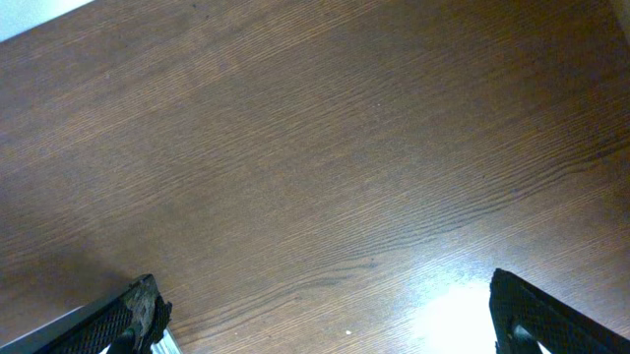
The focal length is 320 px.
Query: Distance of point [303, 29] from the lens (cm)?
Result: Around 37.3 cm
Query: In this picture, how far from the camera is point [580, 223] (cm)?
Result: Around 36.9 cm
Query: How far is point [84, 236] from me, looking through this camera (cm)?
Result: Around 37.4 cm
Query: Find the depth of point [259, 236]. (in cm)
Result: Around 37.2 cm
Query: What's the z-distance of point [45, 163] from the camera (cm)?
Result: Around 37.5 cm
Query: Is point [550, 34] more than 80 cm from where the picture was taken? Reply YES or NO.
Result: NO
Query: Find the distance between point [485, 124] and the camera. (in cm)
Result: Around 37.0 cm
